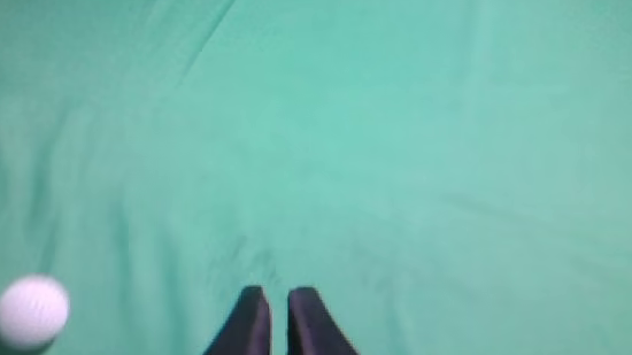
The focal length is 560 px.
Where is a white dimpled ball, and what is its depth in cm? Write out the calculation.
Location: (31, 311)
Endpoints: (32, 276), (32, 348)
Apparent size = 348 - 276 = 72 px
Real size ~ 4.2 cm
Depth = focal length * real size / apparent size = 560 * 4.2 / 72 = 32.7 cm
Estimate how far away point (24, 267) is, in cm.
38.1
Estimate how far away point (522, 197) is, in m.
0.40
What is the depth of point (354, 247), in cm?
38.2
